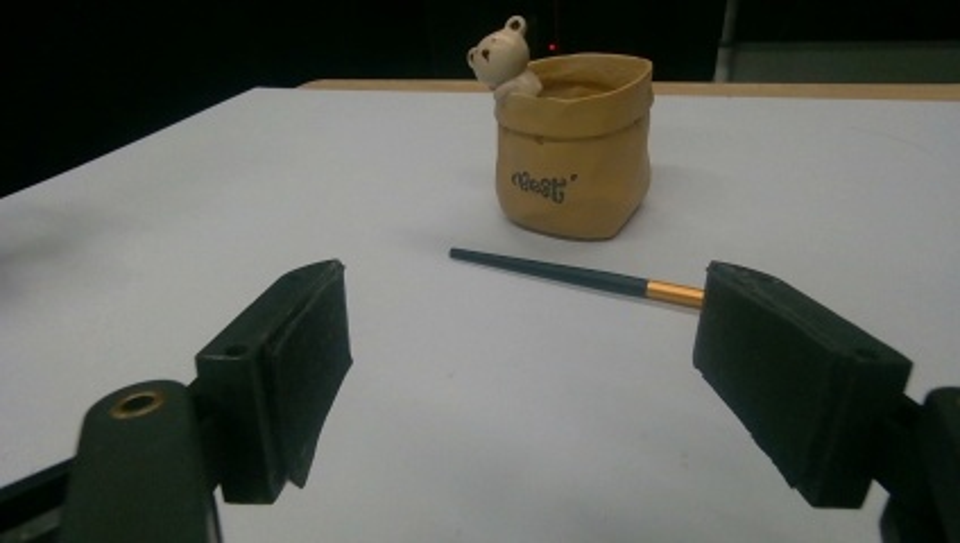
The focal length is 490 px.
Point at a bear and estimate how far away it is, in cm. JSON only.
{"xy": [501, 57], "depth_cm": 22.6}
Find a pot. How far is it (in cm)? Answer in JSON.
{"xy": [573, 143], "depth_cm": 22.6}
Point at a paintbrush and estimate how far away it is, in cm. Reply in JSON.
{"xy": [555, 272], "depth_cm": 23.6}
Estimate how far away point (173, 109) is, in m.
0.94
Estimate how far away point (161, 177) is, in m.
0.45
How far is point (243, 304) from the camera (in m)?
0.27
